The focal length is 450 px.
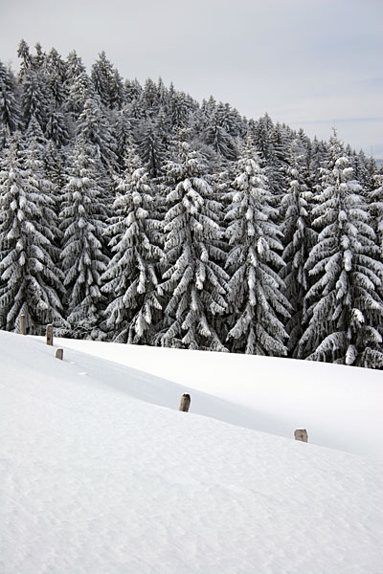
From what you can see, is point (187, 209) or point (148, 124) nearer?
point (187, 209)

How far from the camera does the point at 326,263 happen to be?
2283 centimetres

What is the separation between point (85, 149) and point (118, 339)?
12347 mm

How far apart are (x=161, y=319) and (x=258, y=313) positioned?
5.67 metres

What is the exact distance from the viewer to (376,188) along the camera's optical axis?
25750mm

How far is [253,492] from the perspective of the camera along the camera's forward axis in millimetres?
4430

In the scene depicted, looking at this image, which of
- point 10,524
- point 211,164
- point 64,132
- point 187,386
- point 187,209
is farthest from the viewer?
point 64,132

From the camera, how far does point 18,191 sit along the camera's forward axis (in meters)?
25.0

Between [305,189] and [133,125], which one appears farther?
[133,125]

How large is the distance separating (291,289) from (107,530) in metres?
24.5

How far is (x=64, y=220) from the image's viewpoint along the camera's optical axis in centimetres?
2767

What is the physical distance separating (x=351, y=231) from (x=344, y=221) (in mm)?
750

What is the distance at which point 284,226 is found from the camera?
26.8 m

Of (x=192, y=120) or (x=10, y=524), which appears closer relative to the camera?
(x=10, y=524)

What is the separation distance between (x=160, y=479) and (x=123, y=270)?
21410 mm

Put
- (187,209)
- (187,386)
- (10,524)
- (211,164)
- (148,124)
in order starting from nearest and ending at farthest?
(10,524) → (187,386) → (187,209) → (211,164) → (148,124)

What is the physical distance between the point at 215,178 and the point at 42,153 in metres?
28.5

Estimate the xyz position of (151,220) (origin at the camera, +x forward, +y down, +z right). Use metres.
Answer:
(24.92, -3.73, -2.23)

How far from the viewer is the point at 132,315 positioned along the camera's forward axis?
25.7 meters

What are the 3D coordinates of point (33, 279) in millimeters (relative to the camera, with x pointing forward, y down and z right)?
(24922, -402, -8874)

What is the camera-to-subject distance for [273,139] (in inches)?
2315

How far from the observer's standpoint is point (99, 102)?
219 ft

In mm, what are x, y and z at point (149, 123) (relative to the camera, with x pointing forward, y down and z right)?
(55062, -20198, -5153)
